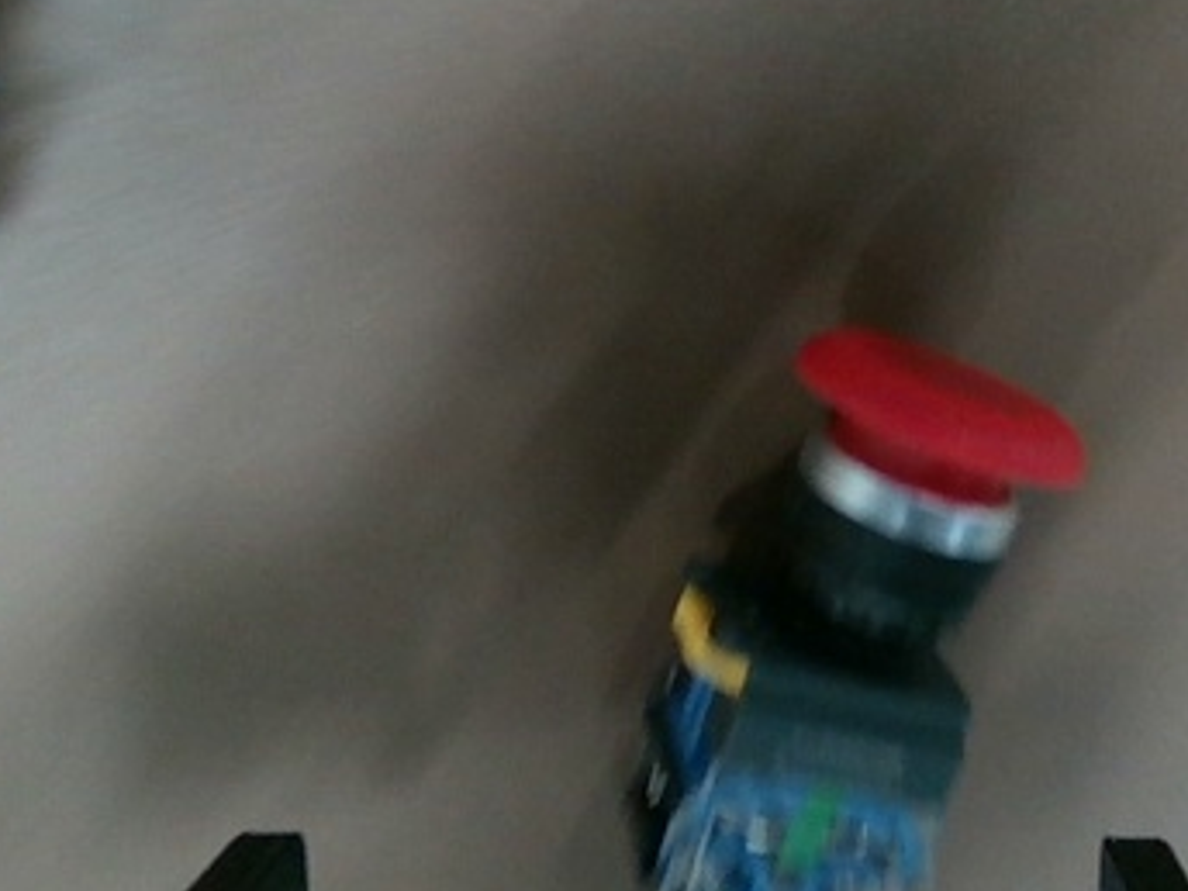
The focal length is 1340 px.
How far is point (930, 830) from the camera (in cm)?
17.8
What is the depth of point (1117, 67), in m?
0.195
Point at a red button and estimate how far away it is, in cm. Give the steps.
Pixel: (923, 416)
Endpoints: (798, 365), (1071, 482)
Apparent size = sqrt((1071 - 798)**2 + (482 - 365)**2) = 297 px
Real size ~ 3.8 cm
Depth = focal length * real size / apparent size = 1340 * 3.8 / 297 = 17.1 cm
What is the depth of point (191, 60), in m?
0.161
